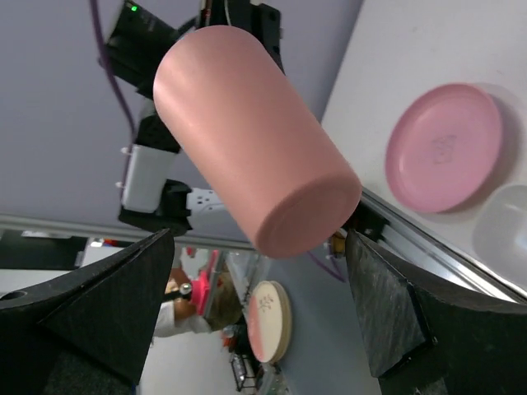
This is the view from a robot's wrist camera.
What's the real length of the salmon-pink tumbler, longest dimension? (in centimeters) Roughly is fine. Spell it out.
Answer: fourteen centimetres
Does a 10 centimetres opening suffice to grasp the salmon-pink tumbler across its width?
Answer: yes
How far does the salmon-pink tumbler lie from the point of view of this shot? (in centimeters) Roughly is fine. Spell it out.
Answer: sixteen centimetres
